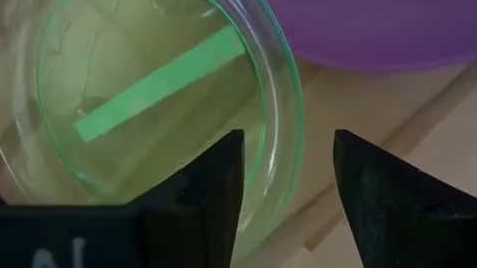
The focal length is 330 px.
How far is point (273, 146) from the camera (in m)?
0.150
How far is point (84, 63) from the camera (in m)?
0.162
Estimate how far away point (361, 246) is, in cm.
8.5
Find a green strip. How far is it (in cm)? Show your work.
Pixel: (158, 85)
Endpoints: (151, 73), (166, 97)
Apparent size = √((166 − 151)² + (97 − 73)²) = 28 px
Actual size ≈ 1.4 cm
Distance = focal length × actual size / apparent size = 330 × 1.4 / 28 = 16.5 cm
